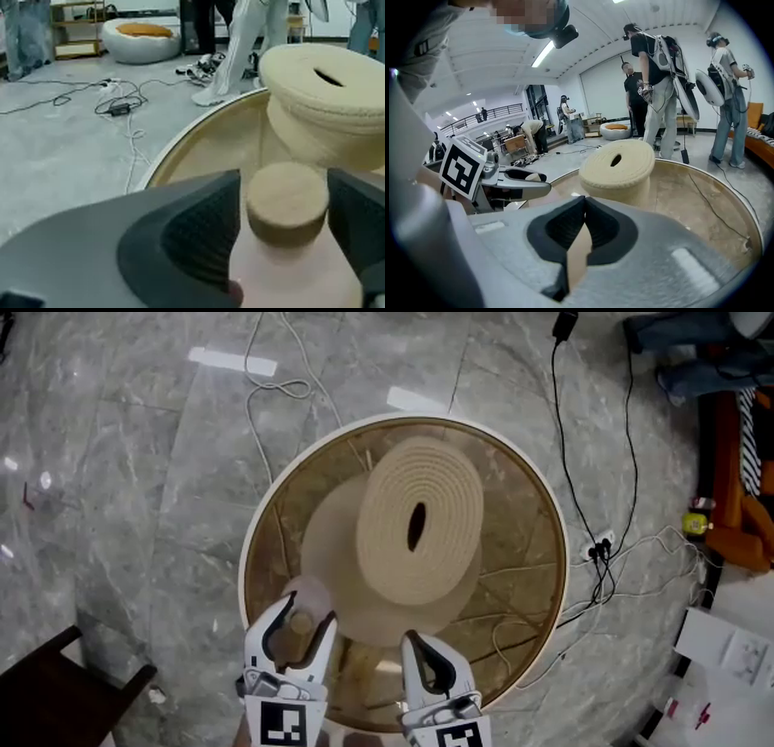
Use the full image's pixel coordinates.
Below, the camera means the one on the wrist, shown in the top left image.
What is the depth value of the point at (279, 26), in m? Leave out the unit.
1.024

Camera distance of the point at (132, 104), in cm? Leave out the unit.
144.2

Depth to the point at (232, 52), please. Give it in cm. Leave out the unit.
108.0

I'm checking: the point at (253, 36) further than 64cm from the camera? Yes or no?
Yes

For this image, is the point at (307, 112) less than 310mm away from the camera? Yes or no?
Yes

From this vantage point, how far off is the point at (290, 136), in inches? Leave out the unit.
7.6

